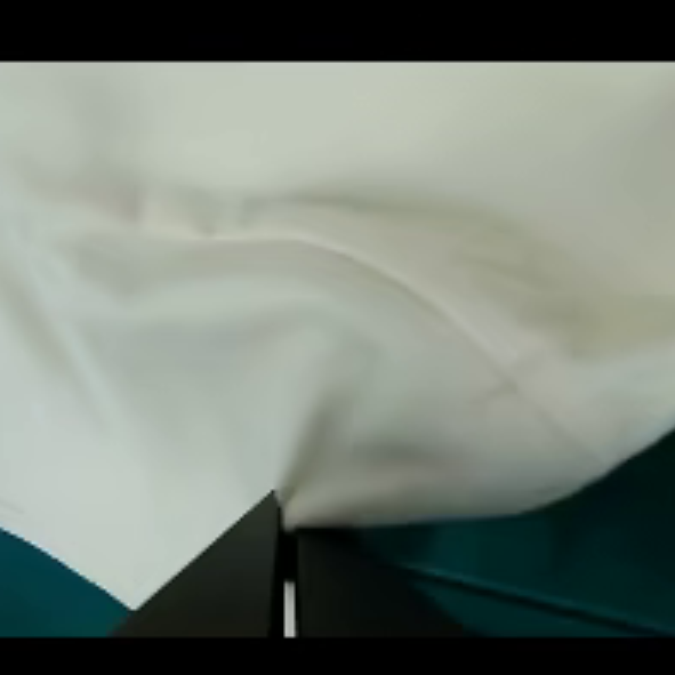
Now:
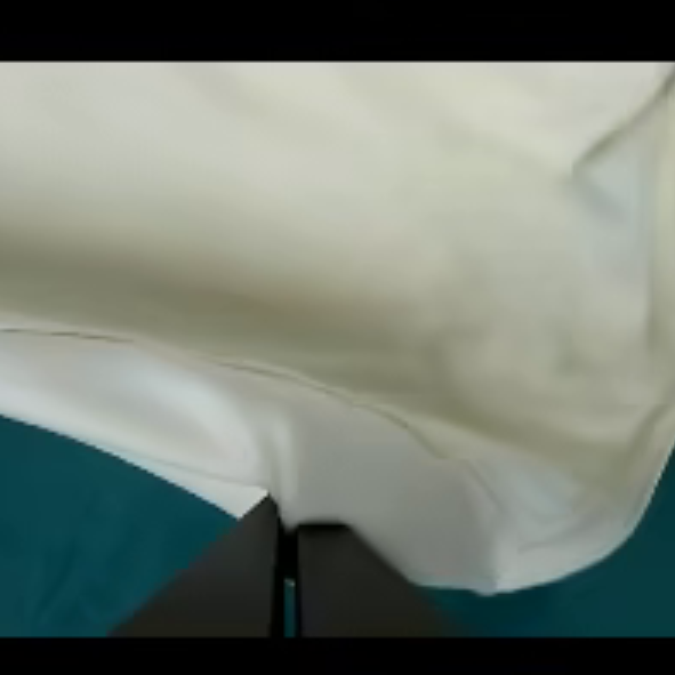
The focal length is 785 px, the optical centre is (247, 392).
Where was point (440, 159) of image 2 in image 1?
out of view
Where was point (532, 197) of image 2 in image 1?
out of view
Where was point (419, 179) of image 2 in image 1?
out of view
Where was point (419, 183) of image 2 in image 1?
out of view
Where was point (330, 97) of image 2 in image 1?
out of view
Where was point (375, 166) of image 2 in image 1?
out of view
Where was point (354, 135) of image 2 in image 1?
out of view
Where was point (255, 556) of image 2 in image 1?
on the gripper
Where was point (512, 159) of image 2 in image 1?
out of view
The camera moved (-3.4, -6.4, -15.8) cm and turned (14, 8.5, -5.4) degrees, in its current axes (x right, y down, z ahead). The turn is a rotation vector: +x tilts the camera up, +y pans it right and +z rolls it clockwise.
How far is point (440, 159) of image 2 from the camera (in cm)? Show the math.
Same point in image 1: out of view, so can't triangulate
Estimated depth ≈ 27.4 cm
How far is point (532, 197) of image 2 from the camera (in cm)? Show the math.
Same point in image 1: out of view, so can't triangulate
Estimated depth ≈ 27.3 cm
